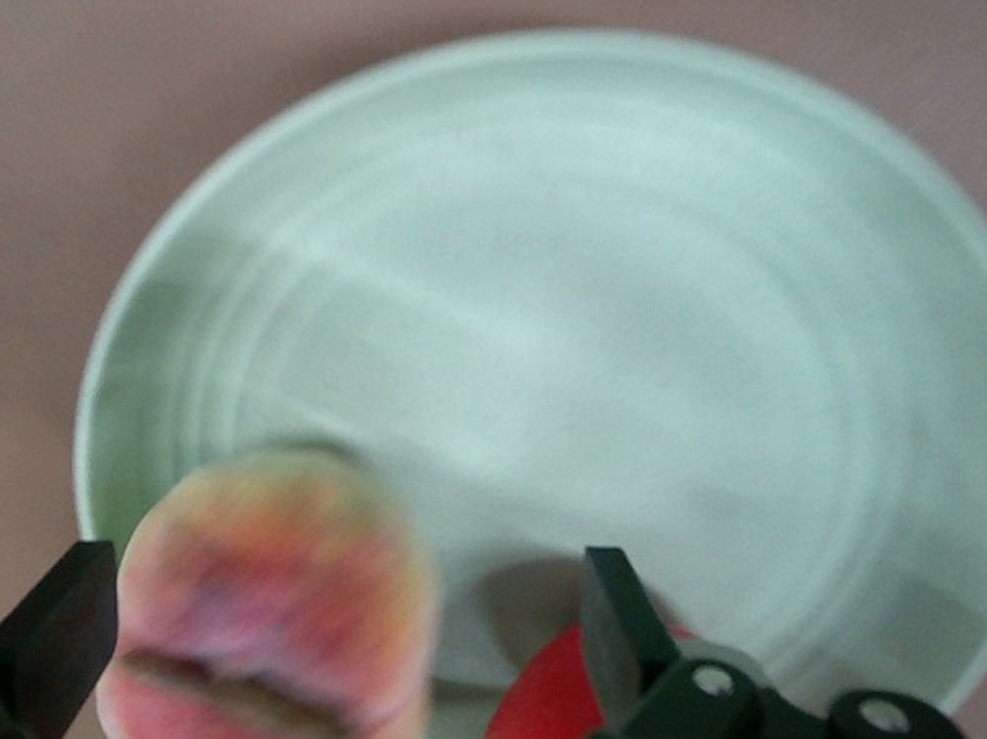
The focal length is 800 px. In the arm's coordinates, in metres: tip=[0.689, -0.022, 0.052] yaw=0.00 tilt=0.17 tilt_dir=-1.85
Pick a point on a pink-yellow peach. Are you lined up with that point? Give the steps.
Pink-yellow peach: pixel (269, 611)
Spot straight below the gripper: (364, 515)
Gap right in the picture: about -0.019 m
Gap up in the picture: about -0.013 m
Picture right, in the arm's axes = (cos(yaw), sin(yaw)) = (cos(0.00), sin(0.00)) = (1.000, 0.000)
Picture up, in the arm's axes = (-sin(yaw), cos(yaw)) = (0.000, 1.000)
Move = gap right * picture right + gap up * picture up = -0.019 * (1.000, 0.000) + (-0.013) * (0.000, 1.000) = (-0.019, -0.013) m
Target = tip + move = (0.689, -0.022) + (-0.019, -0.013) = (0.670, -0.035) m
Distance to move = sqrt((-0.019)^2 + (-0.013)^2) = 0.023 m
Lined up (within 0.02 m)? 0.023 >= 0.02, so no
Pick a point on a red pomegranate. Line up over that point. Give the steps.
Red pomegranate: pixel (553, 711)
Spot straight below the gripper: (364, 515)
Gap right in the picture: about 0.044 m
Gap up in the picture: about -0.048 m
Picture right, in the arm's axes = (cos(yaw), sin(yaw)) = (cos(0.00), sin(0.00)) = (1.000, 0.000)
Picture up, in the arm's axes = (-sin(yaw), cos(yaw)) = (0.000, 1.000)
Move = gap right * picture right + gap up * picture up = 0.044 * (1.000, 0.000) + (-0.048) * (0.000, 1.000) = (0.044, -0.048) m
Target = tip + move = (0.689, -0.022) + (0.044, -0.048) = (0.733, -0.070) m
Distance to move = sqrt(0.044^2 + (-0.048)^2) = 0.065 m
Already lined up (within 0.02 m)? 0.065 >= 0.02, so no
